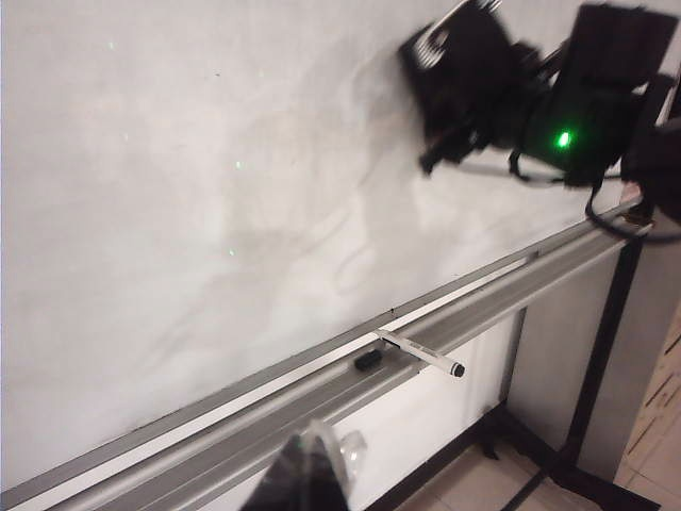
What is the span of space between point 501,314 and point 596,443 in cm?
121.6

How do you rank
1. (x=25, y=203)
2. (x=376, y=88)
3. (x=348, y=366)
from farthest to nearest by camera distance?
(x=348, y=366), (x=376, y=88), (x=25, y=203)

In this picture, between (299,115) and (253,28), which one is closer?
(253,28)

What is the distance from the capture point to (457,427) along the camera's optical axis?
1.665m

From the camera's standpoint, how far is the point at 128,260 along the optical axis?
14.24 inches

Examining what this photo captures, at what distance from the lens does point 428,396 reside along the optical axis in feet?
4.651

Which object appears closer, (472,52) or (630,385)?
(472,52)

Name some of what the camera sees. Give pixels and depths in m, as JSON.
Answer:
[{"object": "ledge", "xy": [351, 395], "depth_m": 0.531}, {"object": "marker", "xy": [420, 353], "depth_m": 0.570}]

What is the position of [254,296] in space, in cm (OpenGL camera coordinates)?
(-9.0, -3.8, -46.0)

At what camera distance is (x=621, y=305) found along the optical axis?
1377 mm

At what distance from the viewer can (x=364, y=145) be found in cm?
48.1

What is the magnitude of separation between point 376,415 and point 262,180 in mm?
970

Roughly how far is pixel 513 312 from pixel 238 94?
1.717ft

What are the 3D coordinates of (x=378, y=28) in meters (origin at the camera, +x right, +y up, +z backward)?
(0.026, 0.205, -0.436)

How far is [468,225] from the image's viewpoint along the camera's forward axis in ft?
2.224

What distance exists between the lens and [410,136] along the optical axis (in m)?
0.521

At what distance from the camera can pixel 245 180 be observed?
1.324ft

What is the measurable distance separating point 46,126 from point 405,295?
453 millimetres
